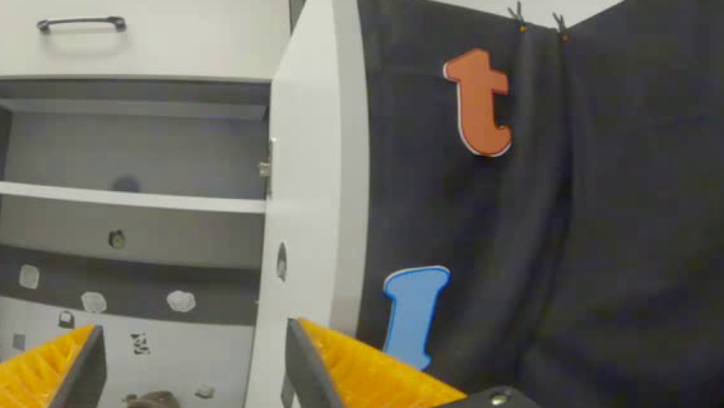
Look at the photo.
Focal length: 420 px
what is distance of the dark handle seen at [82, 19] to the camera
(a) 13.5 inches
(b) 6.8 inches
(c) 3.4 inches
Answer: (a) 13.5 inches
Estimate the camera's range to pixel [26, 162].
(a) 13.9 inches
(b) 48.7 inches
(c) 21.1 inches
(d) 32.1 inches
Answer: (c) 21.1 inches
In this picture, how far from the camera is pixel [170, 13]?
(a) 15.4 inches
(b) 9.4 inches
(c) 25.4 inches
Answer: (a) 15.4 inches
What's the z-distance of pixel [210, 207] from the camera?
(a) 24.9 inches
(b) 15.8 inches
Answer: (b) 15.8 inches
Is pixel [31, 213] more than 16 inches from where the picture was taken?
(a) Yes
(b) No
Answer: (a) Yes
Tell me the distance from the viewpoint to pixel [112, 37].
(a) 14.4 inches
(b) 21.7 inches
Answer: (a) 14.4 inches
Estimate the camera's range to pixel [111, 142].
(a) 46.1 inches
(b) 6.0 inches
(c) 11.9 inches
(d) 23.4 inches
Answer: (d) 23.4 inches
